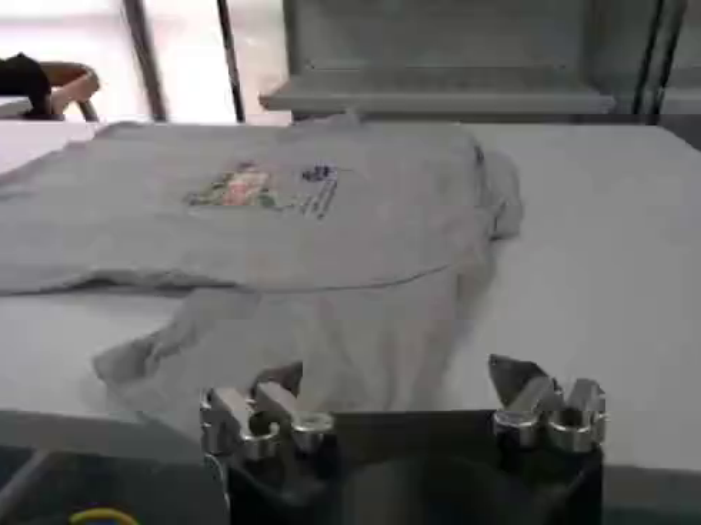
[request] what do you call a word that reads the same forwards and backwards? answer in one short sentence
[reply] it's called a palindrome, like "level".
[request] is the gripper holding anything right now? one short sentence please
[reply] no, its jaws are apart with nothing gripped between them.
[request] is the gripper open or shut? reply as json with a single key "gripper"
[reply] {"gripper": "open"}
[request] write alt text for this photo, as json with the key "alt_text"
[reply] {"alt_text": "a grey shirt with a printed design spread out on a white table, seen from behind a black and silver robot gripper"}
[request] Which is closest to the camera between the spot at pixel (x=313, y=341) and pixel (x=173, y=434)? Reply in plain English.
[reply] Comparing the spot at pixel (x=313, y=341) and pixel (x=173, y=434), the smaller distance from the camera belongs to pixel (x=173, y=434).
